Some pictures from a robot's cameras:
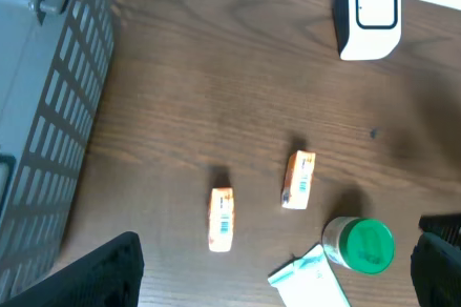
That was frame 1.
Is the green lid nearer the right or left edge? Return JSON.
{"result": "right"}
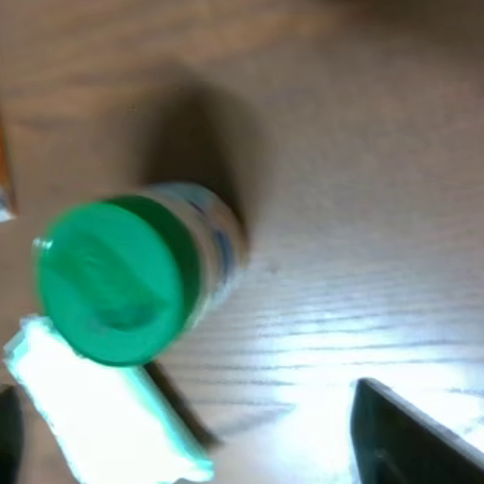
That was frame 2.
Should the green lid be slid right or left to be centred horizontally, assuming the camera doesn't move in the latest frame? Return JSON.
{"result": "right"}
